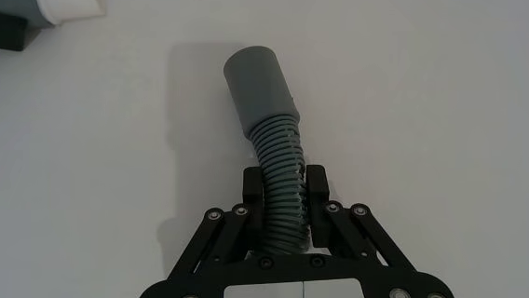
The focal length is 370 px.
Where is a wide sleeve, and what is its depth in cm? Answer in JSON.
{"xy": [261, 89], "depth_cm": 16.8}
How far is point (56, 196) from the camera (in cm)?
16.3
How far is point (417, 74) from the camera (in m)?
0.18
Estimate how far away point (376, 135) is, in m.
0.17
